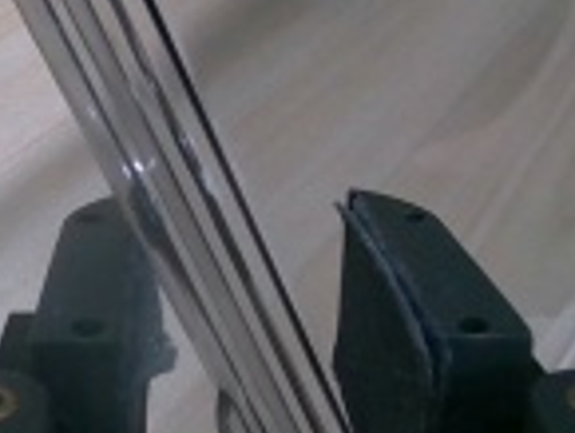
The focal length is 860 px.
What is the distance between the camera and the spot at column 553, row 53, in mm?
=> 244 mm
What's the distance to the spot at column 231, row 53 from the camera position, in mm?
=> 207 mm
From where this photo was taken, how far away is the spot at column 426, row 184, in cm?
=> 20.6 cm
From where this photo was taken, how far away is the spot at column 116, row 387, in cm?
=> 7.4 cm
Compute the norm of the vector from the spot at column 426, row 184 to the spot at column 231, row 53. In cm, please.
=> 5.5 cm
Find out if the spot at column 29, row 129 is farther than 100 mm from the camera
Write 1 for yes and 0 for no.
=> 1
